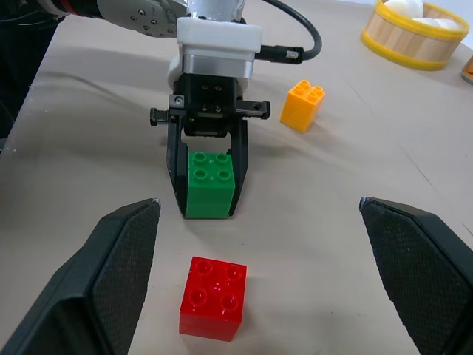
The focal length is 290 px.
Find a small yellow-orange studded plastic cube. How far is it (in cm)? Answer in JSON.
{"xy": [304, 99], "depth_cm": 28.1}
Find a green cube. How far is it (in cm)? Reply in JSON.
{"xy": [211, 179], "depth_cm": 19.8}
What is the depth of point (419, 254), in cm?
7.1
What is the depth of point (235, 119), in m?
0.227
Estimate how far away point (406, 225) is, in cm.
7.7
